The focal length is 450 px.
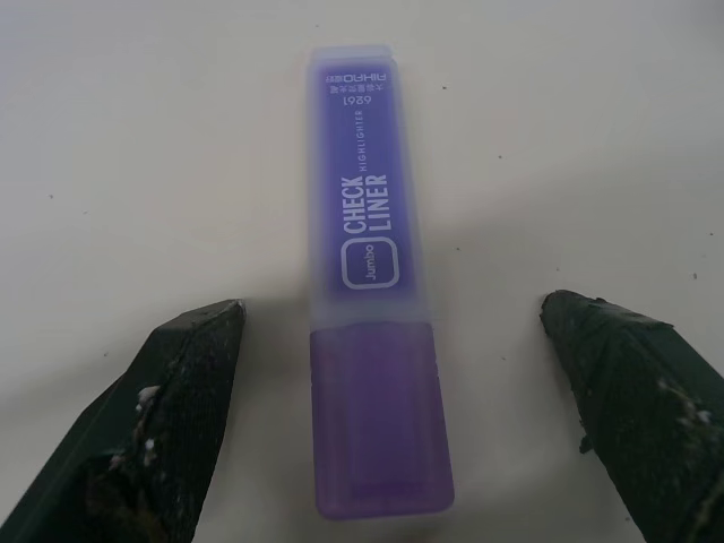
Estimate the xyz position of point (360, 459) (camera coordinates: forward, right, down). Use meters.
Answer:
(0.081, 0.000, 0.034)

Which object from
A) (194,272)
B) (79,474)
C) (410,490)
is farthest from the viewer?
(194,272)

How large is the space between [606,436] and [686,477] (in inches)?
0.64

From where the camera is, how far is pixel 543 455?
0.308 ft

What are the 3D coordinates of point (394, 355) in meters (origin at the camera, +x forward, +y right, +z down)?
(0.089, 0.007, 0.016)

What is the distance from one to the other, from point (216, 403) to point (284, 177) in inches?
2.63

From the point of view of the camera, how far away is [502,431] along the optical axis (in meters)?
0.10

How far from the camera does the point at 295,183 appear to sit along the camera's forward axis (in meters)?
0.12

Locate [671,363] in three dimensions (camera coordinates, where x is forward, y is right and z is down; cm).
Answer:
(6.5, 4.6, 1.3)

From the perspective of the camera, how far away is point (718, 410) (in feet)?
0.19

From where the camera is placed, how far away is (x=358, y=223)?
101 millimetres

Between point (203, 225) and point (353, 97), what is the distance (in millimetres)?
52

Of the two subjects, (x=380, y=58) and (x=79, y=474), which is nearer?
(x=79, y=474)

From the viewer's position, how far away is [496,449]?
0.10 metres

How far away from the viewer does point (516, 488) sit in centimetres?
9.2

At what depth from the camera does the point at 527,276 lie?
0.11 m

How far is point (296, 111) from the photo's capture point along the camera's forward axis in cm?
13.3

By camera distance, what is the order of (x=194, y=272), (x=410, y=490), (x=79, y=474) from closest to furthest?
(x=79, y=474), (x=410, y=490), (x=194, y=272)

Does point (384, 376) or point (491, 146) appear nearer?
point (384, 376)

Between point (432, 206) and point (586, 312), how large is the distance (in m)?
0.05

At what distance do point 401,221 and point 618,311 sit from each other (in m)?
0.05

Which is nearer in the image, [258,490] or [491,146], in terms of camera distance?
[258,490]
